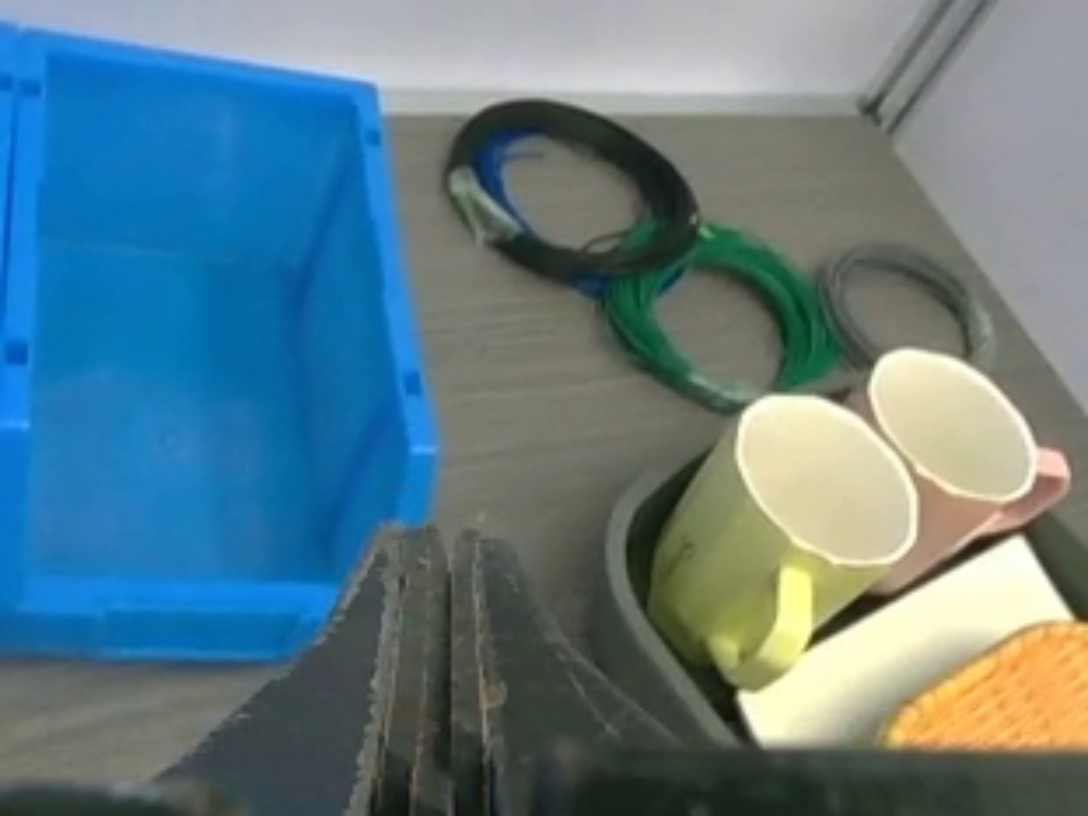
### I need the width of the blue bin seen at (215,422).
Around 145 mm, I'd say.

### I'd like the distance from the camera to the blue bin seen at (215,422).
602 mm, roughly.

